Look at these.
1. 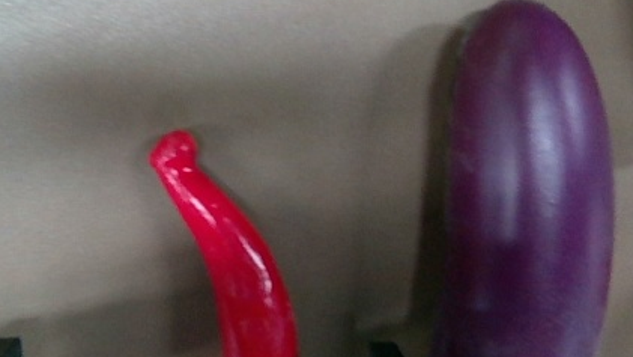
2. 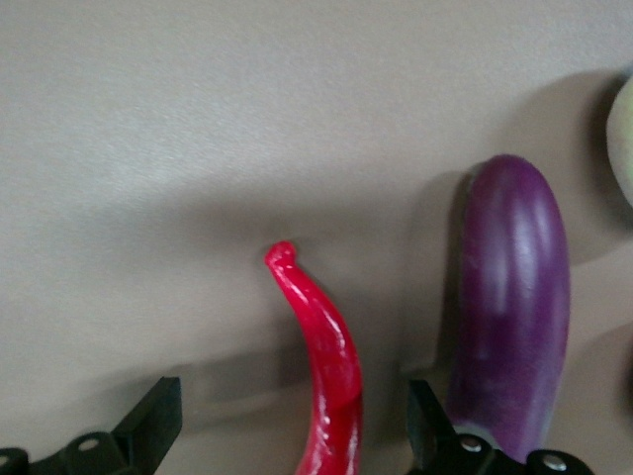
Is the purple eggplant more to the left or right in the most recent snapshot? right
